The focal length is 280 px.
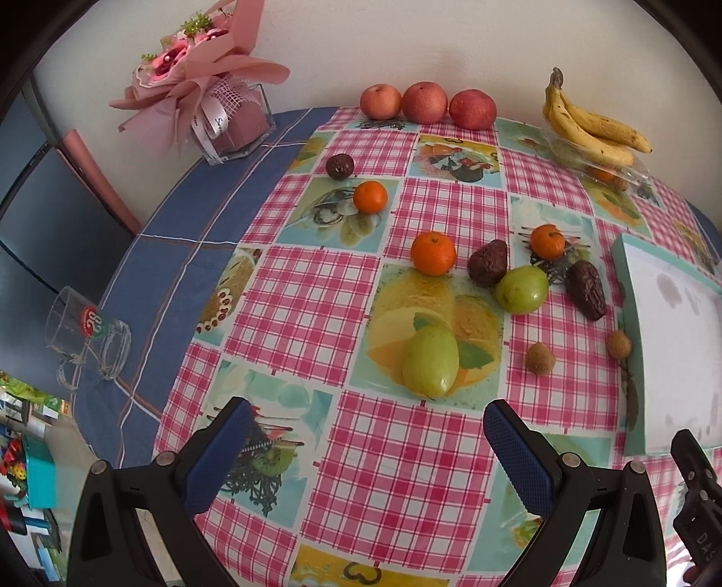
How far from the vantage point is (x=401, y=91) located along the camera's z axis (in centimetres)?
37.9

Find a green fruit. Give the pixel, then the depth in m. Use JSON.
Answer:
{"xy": [430, 361], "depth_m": 0.175}

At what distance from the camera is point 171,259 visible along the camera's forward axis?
12.05 inches

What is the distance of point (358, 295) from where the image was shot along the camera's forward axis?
0.238 m

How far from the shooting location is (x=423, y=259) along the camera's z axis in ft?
0.715

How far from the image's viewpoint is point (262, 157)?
0.378m

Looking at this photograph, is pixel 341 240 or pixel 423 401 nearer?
pixel 423 401

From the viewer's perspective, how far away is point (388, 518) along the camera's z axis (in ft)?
0.510

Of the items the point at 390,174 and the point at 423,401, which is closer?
the point at 423,401

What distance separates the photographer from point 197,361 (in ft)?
0.763

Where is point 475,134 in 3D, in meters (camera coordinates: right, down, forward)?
(0.171, -0.286, 0.338)

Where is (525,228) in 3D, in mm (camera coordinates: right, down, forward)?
(169, -94, 247)

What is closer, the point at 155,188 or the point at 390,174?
the point at 390,174

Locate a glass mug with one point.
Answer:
[85,339]

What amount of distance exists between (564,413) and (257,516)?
0.831ft

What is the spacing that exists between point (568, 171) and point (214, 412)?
1.734 ft

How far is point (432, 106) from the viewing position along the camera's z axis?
322mm

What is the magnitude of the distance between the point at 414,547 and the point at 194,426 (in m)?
0.208

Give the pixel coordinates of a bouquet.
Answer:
(198, 86)

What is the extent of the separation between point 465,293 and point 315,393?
0.148 meters
